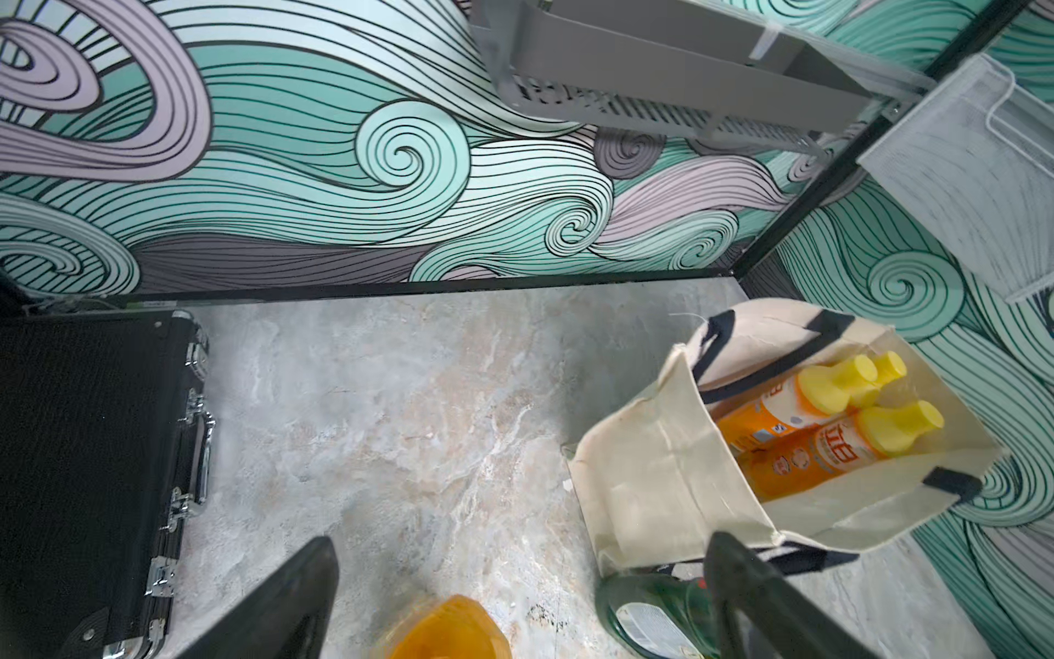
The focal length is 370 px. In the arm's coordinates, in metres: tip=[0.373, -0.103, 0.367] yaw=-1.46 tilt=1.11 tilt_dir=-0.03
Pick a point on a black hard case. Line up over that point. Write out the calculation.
Black hard case: at (84, 456)
Where the gripper would land: (429, 602)
Gap right in the image ≈ -0.306 m
Gap up in the image ≈ 0.092 m
Image right, in the arm's axes = (cos(yaw), sin(yaw)) = (cos(-1.46), sin(-1.46)) = (0.111, -0.994)
Image up, in the arm's axes = (-sin(yaw), cos(yaw)) = (0.994, 0.111)
Move = gap right · image right + gap up · image up = -0.306 · (0.111, -0.994) + 0.092 · (0.994, 0.111) = (0.057, 0.314) m
Target = tip + move = (0.373, -0.103) + (0.057, 0.314) = (0.430, 0.211) m
Distance to move = √(0.057² + 0.314²) = 0.319 m
Lined up before the move (within 0.02 m)? 0.319 ≥ 0.02, so no
